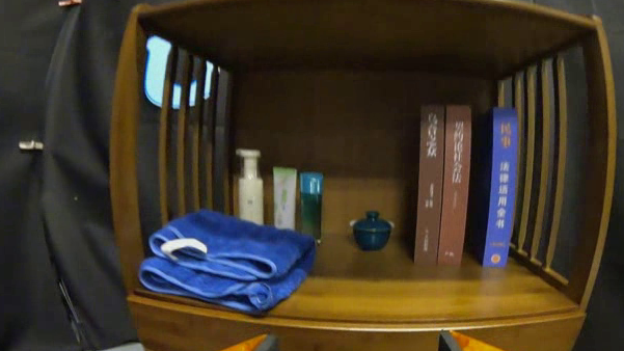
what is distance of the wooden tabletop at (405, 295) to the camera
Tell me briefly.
The camera is 36.5 cm from the wooden tabletop at (405, 295).
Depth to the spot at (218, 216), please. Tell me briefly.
Looks like 47.0 cm.
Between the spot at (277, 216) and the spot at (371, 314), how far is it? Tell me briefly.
roughly 30.4 cm
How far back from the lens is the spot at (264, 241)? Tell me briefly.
Around 42.0 cm.
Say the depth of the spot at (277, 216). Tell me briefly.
It's 58.7 cm away.
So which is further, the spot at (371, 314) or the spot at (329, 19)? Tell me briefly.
It's the spot at (329, 19).
